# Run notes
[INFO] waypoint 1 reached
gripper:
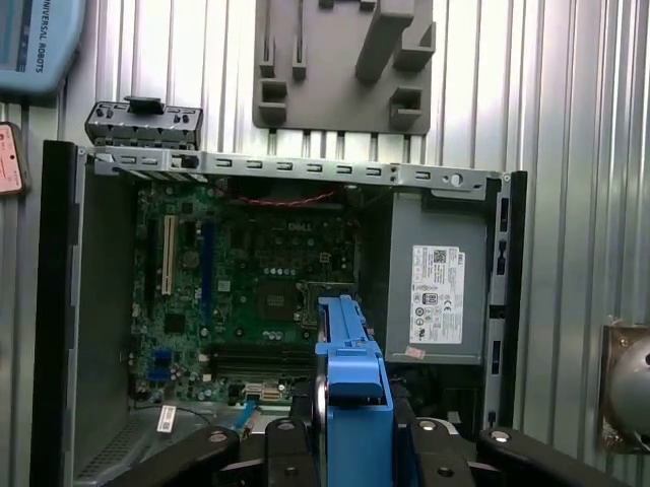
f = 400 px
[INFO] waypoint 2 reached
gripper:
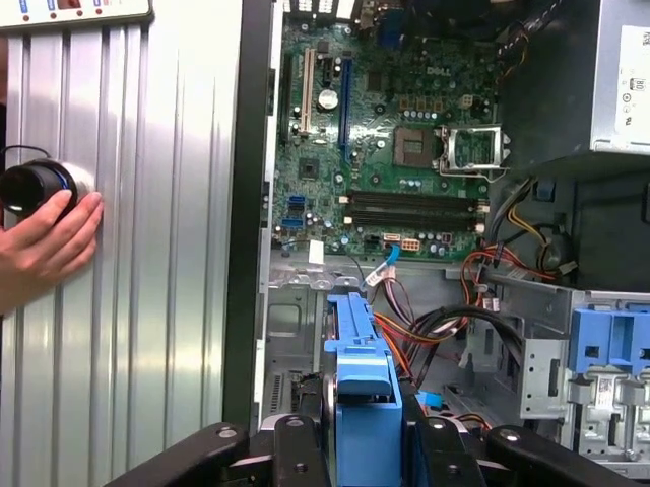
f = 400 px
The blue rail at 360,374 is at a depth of 13cm.
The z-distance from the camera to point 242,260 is 27cm.
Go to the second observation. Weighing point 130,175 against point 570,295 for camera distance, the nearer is point 570,295.
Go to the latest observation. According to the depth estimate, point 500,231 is 45cm from the camera.
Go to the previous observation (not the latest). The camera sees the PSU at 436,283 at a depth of 32cm.
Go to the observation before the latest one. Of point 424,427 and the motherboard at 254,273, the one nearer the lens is point 424,427.
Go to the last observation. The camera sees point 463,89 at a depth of 44cm.
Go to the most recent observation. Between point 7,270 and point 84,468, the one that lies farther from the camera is point 84,468.
